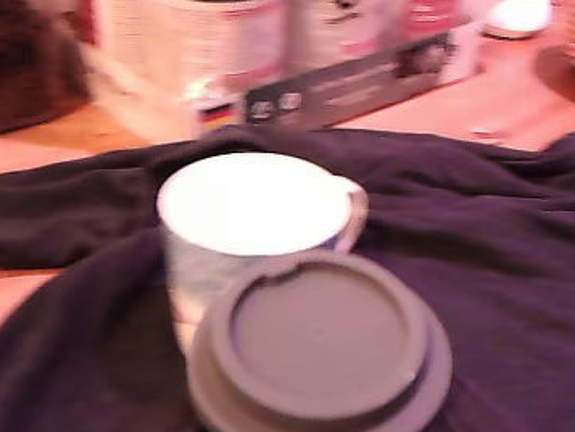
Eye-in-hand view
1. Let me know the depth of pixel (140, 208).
I'd estimate 41.2 centimetres.
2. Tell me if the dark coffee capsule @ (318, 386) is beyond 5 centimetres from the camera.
Yes
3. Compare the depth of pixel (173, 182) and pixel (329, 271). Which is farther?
It would be pixel (173, 182).
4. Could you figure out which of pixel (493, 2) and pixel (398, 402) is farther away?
It would be pixel (493, 2).
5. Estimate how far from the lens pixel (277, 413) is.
The depth is 7.8 centimetres.
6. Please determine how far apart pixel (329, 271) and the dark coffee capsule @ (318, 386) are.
About 1.8 centimetres apart.
